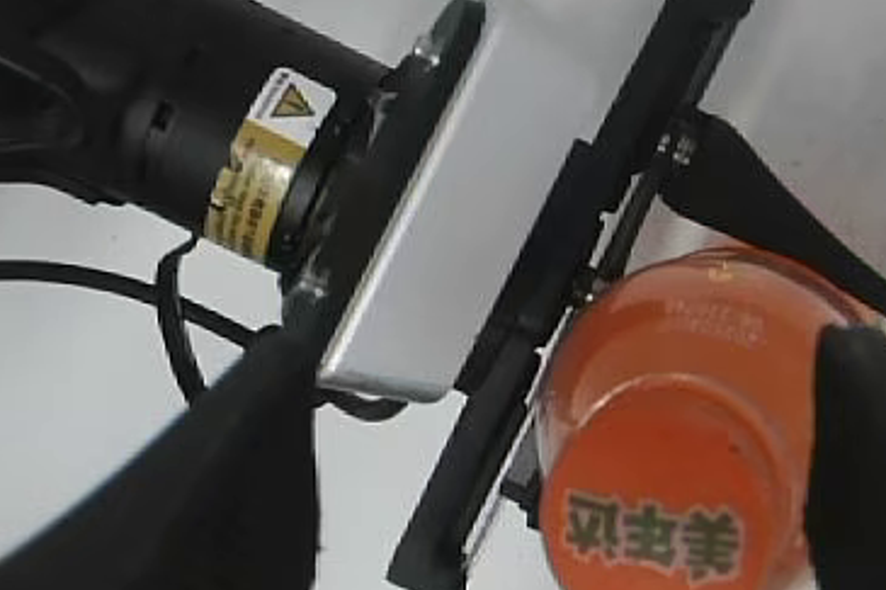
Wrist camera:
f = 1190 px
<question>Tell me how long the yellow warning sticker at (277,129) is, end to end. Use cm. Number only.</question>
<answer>4.3</answer>
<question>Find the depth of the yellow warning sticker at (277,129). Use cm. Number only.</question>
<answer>25.7</answer>
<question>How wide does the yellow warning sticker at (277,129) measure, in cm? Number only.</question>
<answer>1.4</answer>
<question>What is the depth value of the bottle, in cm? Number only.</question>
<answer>15.7</answer>
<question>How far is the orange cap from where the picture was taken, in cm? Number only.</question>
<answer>14.4</answer>
